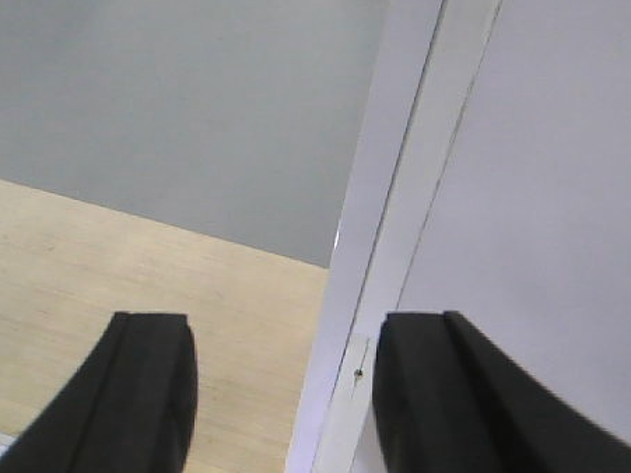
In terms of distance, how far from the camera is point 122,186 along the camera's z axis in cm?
153.4

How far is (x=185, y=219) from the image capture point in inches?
58.78

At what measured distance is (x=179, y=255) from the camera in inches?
55.27

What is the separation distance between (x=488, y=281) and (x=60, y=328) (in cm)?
91.2

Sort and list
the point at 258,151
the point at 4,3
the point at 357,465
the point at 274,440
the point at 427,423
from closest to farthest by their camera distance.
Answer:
the point at 427,423
the point at 357,465
the point at 274,440
the point at 258,151
the point at 4,3

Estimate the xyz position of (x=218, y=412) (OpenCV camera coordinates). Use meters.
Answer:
(-0.160, 0.288, 1.176)

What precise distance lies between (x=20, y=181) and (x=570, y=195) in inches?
51.47

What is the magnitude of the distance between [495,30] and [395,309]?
26.2cm

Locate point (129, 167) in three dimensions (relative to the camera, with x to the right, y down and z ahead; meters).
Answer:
(-0.430, -0.160, 1.585)

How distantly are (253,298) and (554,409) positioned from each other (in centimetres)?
127.8

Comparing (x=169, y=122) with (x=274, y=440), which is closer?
(x=274, y=440)

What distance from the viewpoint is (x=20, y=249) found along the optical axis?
1.354 metres

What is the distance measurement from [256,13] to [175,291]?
1.178m

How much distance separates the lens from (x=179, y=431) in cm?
10.0

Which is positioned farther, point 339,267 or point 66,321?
point 66,321

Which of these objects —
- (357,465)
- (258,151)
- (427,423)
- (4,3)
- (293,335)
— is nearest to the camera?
(427,423)

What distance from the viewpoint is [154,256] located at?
139.1cm

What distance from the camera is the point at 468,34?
41.7 centimetres

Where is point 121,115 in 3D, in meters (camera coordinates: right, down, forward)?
(-0.488, -0.304, 1.713)

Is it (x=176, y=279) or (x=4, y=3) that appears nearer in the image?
(x=176, y=279)

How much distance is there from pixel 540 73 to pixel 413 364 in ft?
1.221

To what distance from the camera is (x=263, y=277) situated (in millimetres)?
1396

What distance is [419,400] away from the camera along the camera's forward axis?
9.5 cm
